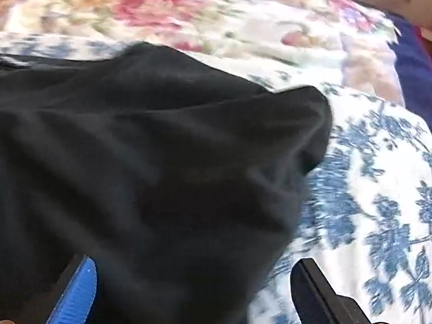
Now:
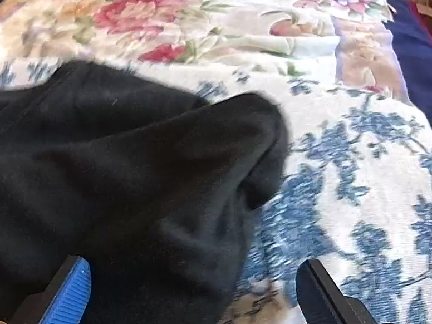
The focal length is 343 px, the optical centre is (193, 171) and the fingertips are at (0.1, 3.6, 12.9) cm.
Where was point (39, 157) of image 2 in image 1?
[119, 118]
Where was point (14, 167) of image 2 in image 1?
[99, 123]
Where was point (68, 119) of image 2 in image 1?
[143, 90]
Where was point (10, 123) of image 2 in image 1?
[83, 89]
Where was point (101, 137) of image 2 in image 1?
[179, 108]
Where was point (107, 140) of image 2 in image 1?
[186, 110]
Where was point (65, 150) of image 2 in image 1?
[145, 114]
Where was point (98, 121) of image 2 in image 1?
[172, 95]
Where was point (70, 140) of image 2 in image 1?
[145, 107]
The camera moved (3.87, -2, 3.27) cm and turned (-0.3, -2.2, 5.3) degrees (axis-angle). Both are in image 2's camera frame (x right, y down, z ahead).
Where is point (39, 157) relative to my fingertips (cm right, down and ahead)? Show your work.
Match in image 1: (119, 118)
Lens distortion: too large to triangulate
Depth ≈ 14.7 cm
Right of the camera ≈ -7.1 cm
Down from the camera ≈ -0.6 cm
Offset = (right, down, depth) - fingertips = (-7.1, -0.6, 14.7) - (0.1, 3.6, 12.9) = (-7.2, -4.2, 1.8) cm
Between the fingers? no
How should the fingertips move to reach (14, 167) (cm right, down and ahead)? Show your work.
Match in image 1: (99, 123)
Lens distortion: too large to triangulate
Depth ≈ 14.4 cm
Right of the camera ≈ -8.3 cm
Down from the camera ≈ -0.2 cm
Offset = (right, down, depth) - fingertips = (-8.3, -0.2, 14.4) - (0.1, 3.6, 12.9) = (-8.4, -3.8, 1.5) cm
Between the fingers? no
